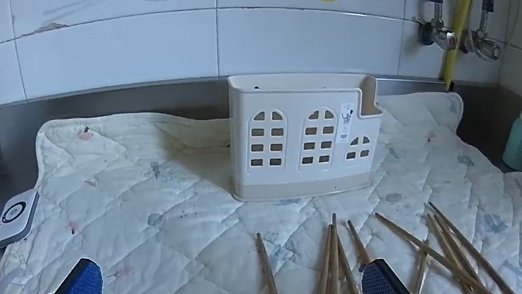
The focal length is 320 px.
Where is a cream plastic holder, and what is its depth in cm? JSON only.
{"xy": [303, 133], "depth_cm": 36.0}
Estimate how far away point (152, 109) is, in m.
0.476
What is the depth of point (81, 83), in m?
0.462
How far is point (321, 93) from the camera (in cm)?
33.6
